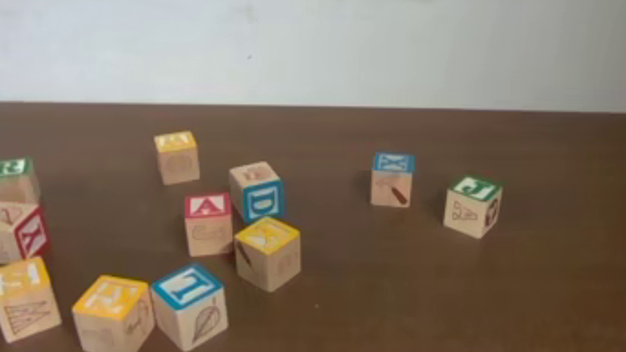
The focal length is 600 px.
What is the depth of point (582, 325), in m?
0.353
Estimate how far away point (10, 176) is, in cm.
43.6
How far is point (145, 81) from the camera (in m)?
0.626
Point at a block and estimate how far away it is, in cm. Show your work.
Pixel: (112, 308)
Opposite edges: (73, 307), (152, 325)
Size in pixels = √((152 - 73)² + (325 - 307)²) = 81 px
Real size ≈ 4.2 cm
Distance from the camera = focal length × real size / size in pixels = 600 × 4.2 / 81 = 31.1 cm
